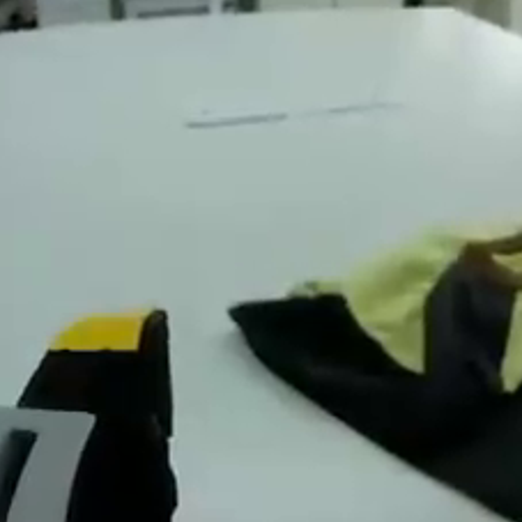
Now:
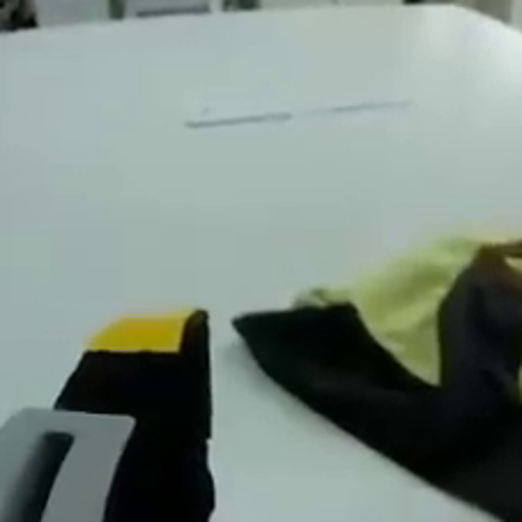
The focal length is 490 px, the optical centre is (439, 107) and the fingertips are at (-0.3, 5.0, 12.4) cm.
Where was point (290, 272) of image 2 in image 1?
[285, 266]
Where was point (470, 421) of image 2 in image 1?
[453, 410]
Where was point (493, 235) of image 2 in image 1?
[479, 232]
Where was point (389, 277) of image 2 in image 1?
[379, 270]
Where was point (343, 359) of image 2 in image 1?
[334, 349]
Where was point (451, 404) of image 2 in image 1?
[435, 393]
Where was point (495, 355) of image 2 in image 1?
[479, 346]
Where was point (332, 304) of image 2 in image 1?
[322, 295]
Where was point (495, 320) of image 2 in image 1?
[479, 314]
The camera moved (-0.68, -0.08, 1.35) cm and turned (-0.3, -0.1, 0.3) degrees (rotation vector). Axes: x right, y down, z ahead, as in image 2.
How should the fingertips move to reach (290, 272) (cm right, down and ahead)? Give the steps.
Same point in image 1: (285, 266)
Lens distortion: too large to triangulate
Estimated depth ≈ 31.4 cm
Right of the camera ≈ -10.3 cm
Down from the camera ≈ 11.4 cm
Offset = (right, down, depth) - fingertips = (-10.3, 11.4, 31.4) - (-0.3, 5.0, 12.4) = (-10.0, 6.4, 19.0) cm
Is that point where the fingertips would close? no
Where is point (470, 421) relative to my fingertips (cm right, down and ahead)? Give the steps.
Same point in image 1: (453, 410)
Lens distortion: too large to triangulate
Estimated depth ≈ 20.5 cm
Right of the camera ≈ 1.5 cm
Down from the camera ≈ 15.5 cm
Offset = (right, down, depth) - fingertips = (1.5, 15.5, 20.5) - (-0.3, 5.0, 12.4) = (1.8, 10.5, 8.1) cm
Is that point where the fingertips would close? no
